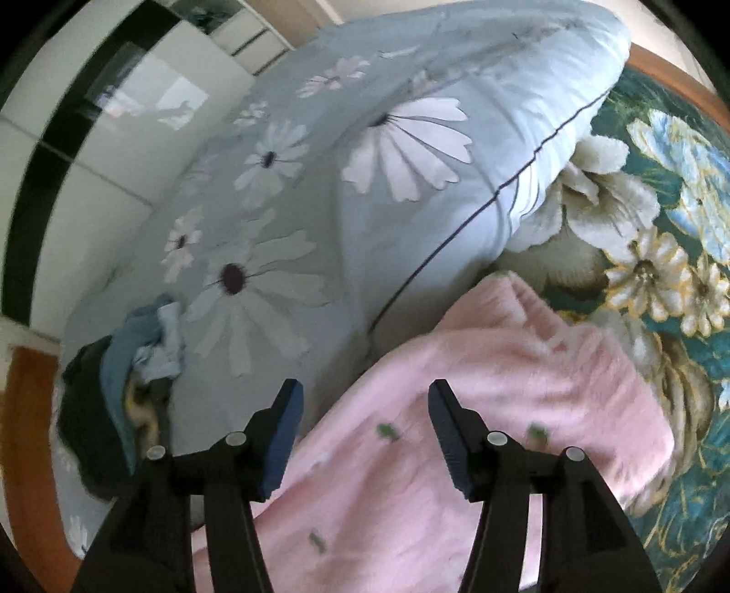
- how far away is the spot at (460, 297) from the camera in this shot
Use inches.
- 7.2 in
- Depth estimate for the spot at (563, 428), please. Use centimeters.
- 9.5 cm
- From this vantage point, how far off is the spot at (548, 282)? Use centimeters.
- 17.0 cm
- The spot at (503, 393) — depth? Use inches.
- 4.4 in
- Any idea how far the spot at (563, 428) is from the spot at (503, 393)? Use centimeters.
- 3.6 cm
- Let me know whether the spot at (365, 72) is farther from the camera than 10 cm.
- Yes
